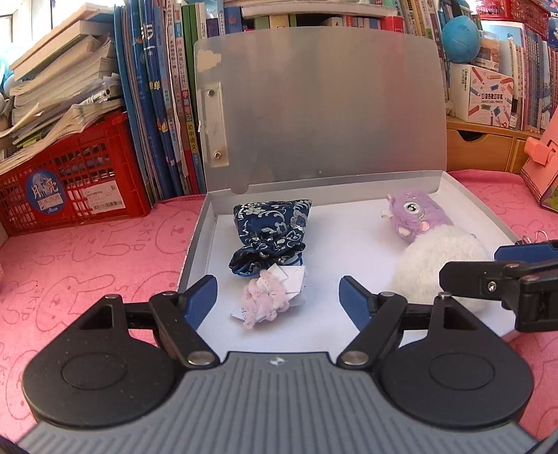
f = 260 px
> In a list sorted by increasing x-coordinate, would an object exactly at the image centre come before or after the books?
after
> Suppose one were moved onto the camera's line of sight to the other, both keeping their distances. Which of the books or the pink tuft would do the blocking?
the pink tuft
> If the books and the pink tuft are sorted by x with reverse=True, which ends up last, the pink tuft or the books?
the books
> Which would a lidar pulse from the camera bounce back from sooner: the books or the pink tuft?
the pink tuft
